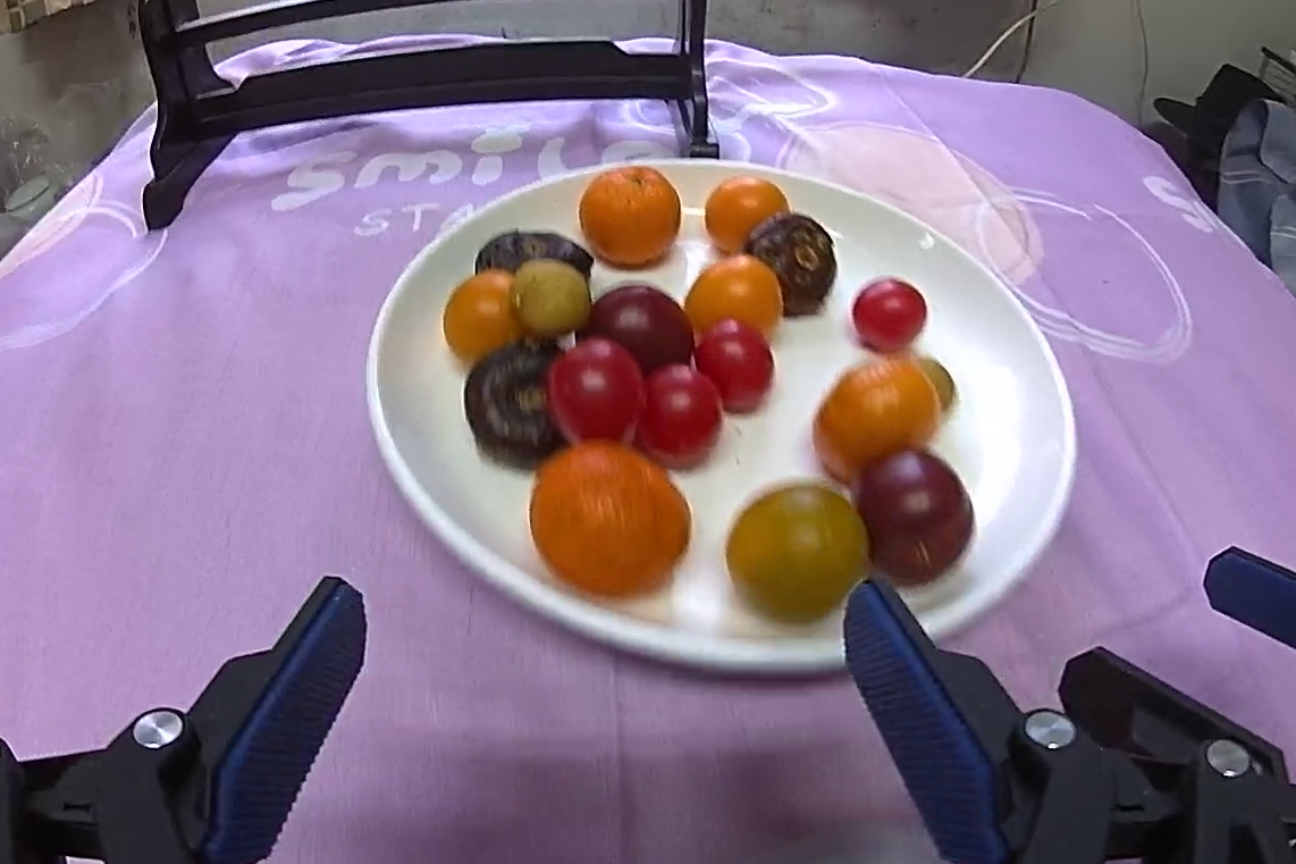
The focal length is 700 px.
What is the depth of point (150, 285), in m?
0.308
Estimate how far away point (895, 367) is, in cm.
20.3
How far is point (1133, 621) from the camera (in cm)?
18.5
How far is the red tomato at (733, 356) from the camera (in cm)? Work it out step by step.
True size ≈ 3.1 cm
Endpoints: (712, 326), (763, 399)
Apparent size = √((763 - 712)² + (399 - 326)²) = 89 px
Depth = focal length · true size / apparent size = 700 · 3.1 / 89 = 24.4 cm
